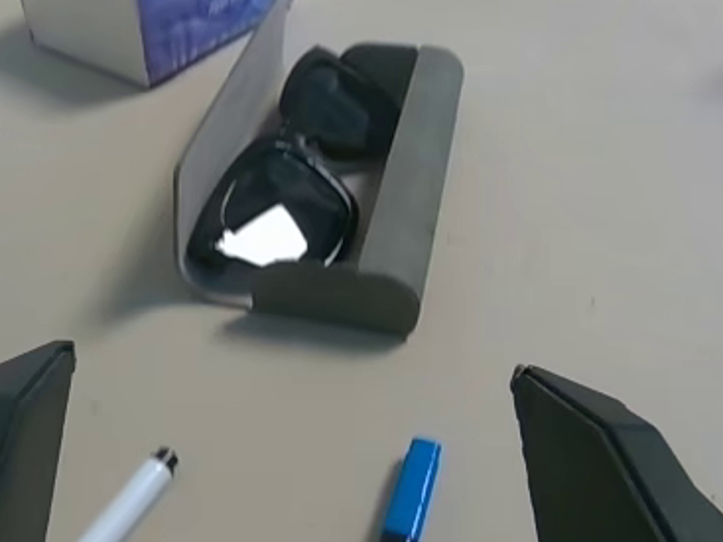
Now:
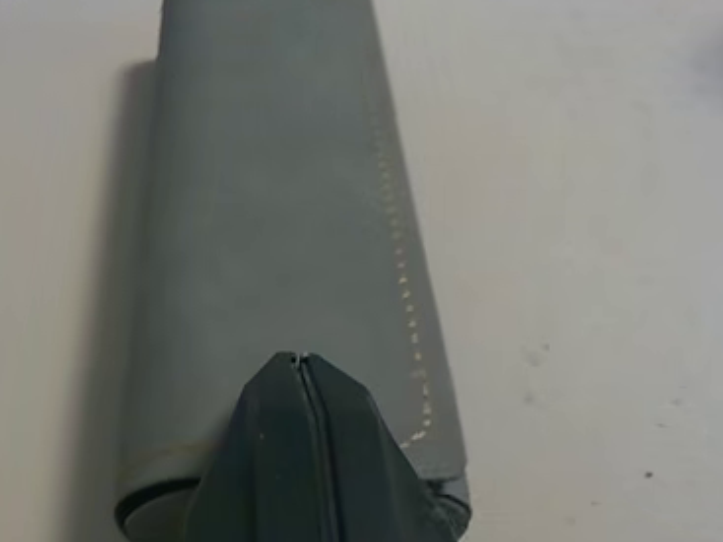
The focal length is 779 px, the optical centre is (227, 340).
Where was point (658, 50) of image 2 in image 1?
[671, 94]
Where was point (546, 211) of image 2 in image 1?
[562, 185]
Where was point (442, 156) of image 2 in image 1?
[499, 154]
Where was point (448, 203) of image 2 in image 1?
[498, 179]
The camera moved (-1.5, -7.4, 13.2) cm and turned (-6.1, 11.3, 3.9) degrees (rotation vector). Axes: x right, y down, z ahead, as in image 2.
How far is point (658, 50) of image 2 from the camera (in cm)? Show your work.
Match in image 1: (671, 94)
Lens distortion: small
With the camera's turn undone = (671, 94) rotated by (6.1, -11.3, -3.9) degrees = (480, 1)
Disparity in x = 480 − 658 = -178 px
Pixels from centre = 480 − 227 = 253 px
Depth = (focal length × move right − pixels from centre × move ahead) / disparity = (779 × (-1.5) − 253 × 13.2) / (-178) = (-1168.5 − 3339.6) / (-178) = -4508.1 / (-178) = 25.3 cm
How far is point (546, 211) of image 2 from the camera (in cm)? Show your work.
Match in image 1: (562, 185)
Lens distortion: small
With the camera's turn undone = (562, 185) rotated by (6.1, -11.3, -3.9) degrees = (385, 92)
Disparity in x = 385 − 546 = -161 px
Pixels from centre = 385 − 227 = 158 px
Depth = (focal length × move right − pixels from centre × move ahead) / disparity = (779 × (-1.5) − 158 × 13.2) / (-161) = (-1168.5 − 2085.6) / (-161) = -3254.1 / (-161) = 20.2 cm
